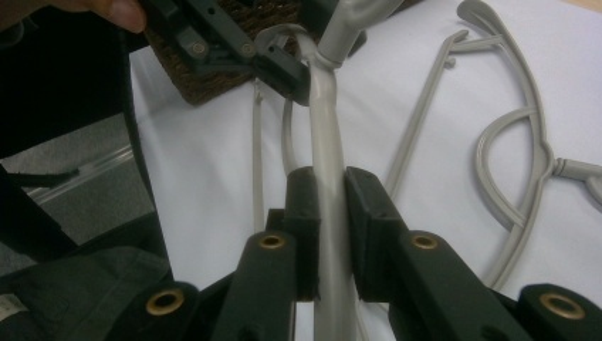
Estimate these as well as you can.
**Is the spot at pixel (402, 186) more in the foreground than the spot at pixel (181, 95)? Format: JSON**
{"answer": true}

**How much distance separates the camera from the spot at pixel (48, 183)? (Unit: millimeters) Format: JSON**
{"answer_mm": 1276}

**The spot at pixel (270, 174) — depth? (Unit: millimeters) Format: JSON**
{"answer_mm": 274}

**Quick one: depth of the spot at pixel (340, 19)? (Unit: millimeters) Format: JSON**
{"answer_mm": 113}

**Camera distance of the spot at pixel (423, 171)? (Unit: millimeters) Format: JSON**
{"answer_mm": 249}

